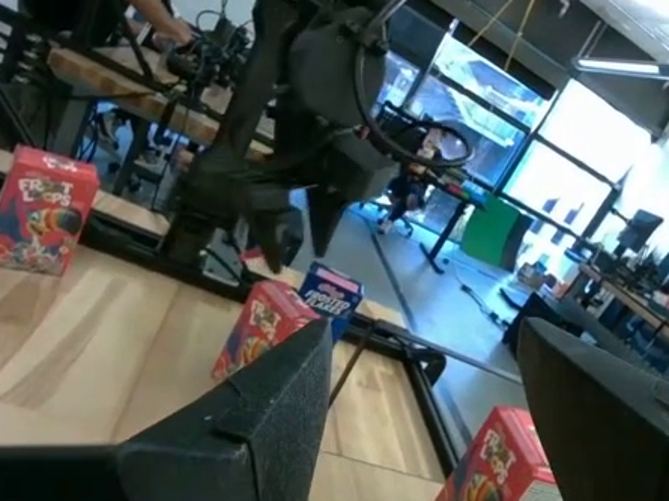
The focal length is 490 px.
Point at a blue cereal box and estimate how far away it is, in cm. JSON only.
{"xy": [331, 292], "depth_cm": 59.2}
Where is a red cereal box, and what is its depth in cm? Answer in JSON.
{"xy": [275, 315], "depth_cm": 47.3}
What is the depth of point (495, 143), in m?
4.891
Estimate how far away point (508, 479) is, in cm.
36.2
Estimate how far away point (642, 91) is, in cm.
478.8
